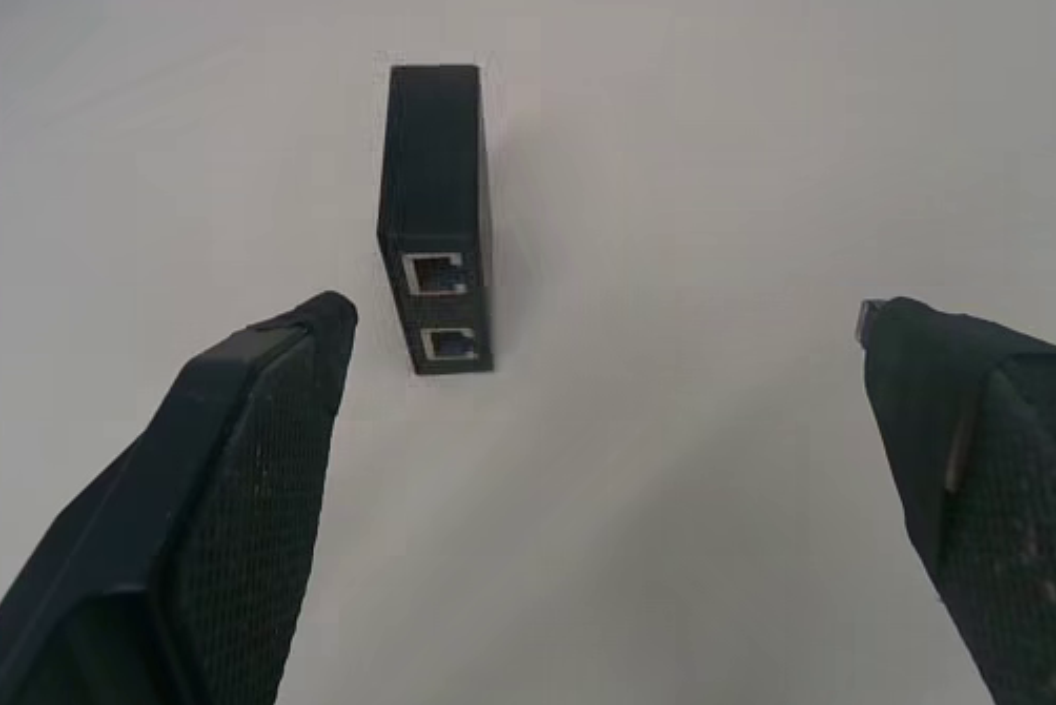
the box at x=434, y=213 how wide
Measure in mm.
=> 21 millimetres
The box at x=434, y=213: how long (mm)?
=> 68 millimetres
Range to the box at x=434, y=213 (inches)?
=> 6.2 inches
